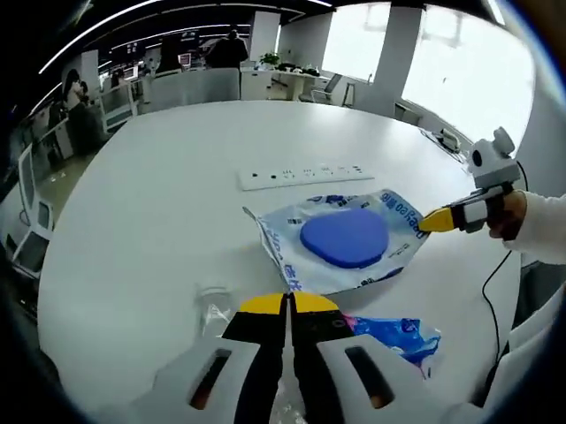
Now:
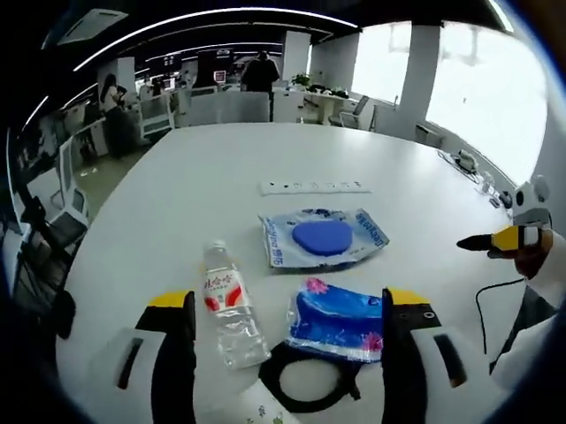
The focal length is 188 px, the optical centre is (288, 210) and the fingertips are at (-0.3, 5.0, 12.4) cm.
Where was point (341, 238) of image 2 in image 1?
[374, 234]
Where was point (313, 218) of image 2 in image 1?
[325, 209]
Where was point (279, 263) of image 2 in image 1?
[296, 289]
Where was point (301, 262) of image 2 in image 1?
[328, 284]
